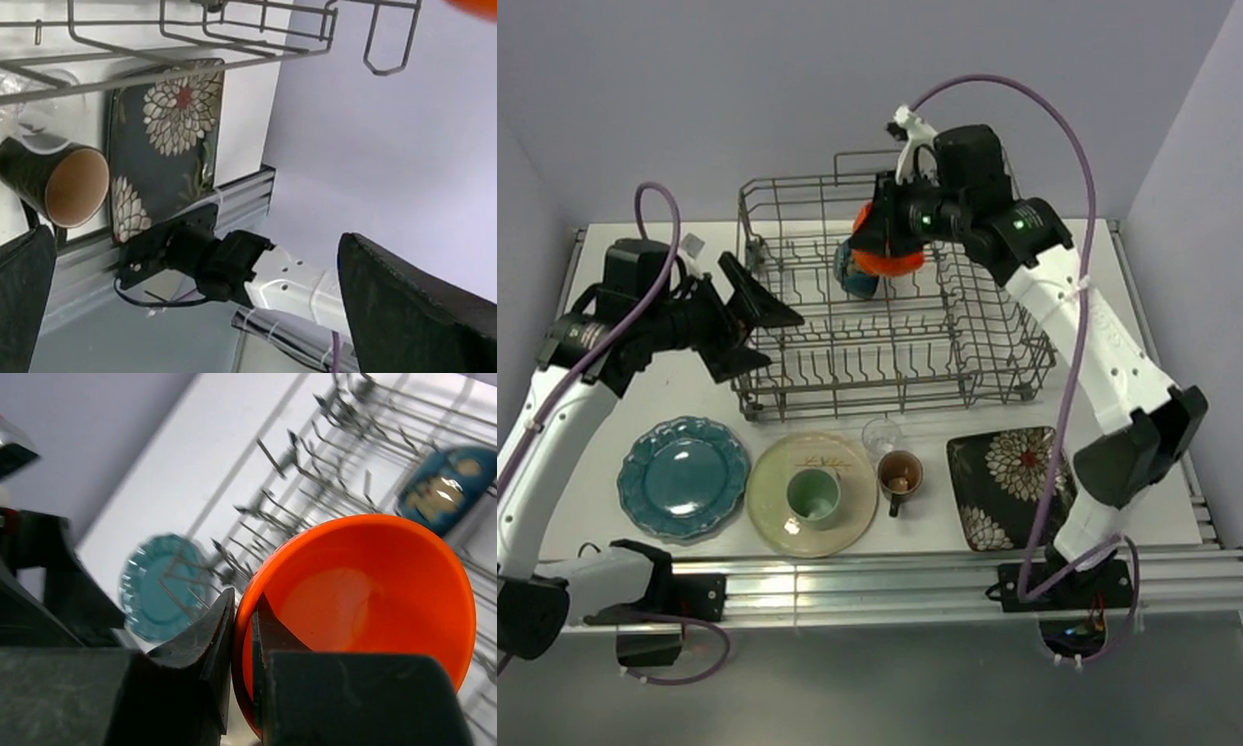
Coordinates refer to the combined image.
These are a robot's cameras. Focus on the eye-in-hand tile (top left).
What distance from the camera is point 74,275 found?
1.778ft

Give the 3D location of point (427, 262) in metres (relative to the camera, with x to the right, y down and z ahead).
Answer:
(0.281, 0.120, 0.814)

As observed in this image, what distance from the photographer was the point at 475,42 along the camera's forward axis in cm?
71.0

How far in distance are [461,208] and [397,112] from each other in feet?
0.561

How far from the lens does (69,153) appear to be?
38.1 centimetres

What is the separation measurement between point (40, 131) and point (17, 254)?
355mm

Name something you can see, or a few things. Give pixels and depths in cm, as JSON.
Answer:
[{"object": "floral plate", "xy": [167, 143], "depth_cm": 60.1}, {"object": "mug", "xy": [55, 183], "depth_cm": 38.2}]

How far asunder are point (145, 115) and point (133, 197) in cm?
9.5

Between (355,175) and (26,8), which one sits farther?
(355,175)

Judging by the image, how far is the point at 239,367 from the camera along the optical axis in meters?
1.113

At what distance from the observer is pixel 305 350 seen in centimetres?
92.9

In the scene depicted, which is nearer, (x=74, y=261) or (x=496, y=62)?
(x=74, y=261)

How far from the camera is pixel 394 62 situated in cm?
77.0

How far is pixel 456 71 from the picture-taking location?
730 millimetres

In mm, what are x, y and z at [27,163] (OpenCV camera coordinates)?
(-173, -18, 383)

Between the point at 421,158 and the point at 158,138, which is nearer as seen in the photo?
the point at 158,138

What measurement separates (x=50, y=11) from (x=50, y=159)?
132 millimetres

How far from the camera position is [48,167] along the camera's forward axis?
373 mm
